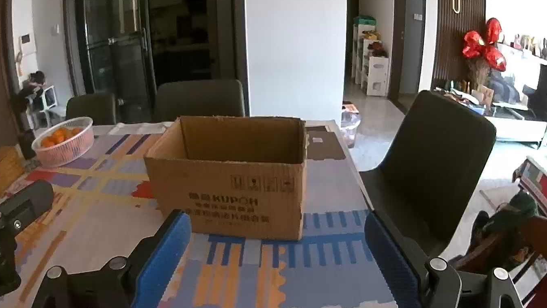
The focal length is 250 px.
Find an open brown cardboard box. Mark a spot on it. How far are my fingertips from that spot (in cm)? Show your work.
Where the fingertips would meet: pixel (279, 209), depth ≈ 12.9 cm
Open brown cardboard box: pixel (229, 186), depth ≈ 32.5 cm
Forward = object depth - fingertip depth = 32.5 - 12.9 = 19.6 cm
Right of the fingertips ≈ -6.5 cm
Down from the fingertips ≈ 2.4 cm
Total distance = sqrt(forward^2 + right^2 + down^2) = sqrt(19.6^2 + (-6.5)^2 + 2.4^2) = 20.8 cm
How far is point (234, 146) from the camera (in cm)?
46.1
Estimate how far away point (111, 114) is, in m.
0.87
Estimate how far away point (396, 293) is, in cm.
7.1
